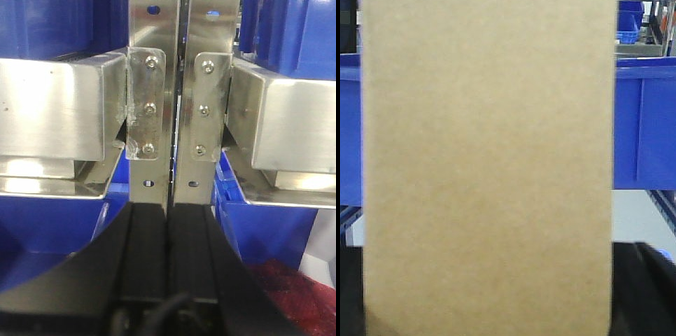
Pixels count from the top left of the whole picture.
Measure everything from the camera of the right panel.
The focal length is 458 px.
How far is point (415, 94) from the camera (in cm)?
8.0
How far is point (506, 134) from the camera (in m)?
0.081
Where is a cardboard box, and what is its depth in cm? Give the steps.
Location: (489, 164)
Endpoints: (363, 163), (612, 163)
Apparent size = 612 - 363 = 249 px
True size ≈ 4.5 cm
Distance = focal length · true size / apparent size = 458 · 4.5 / 249 = 8.3 cm
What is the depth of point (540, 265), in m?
0.085
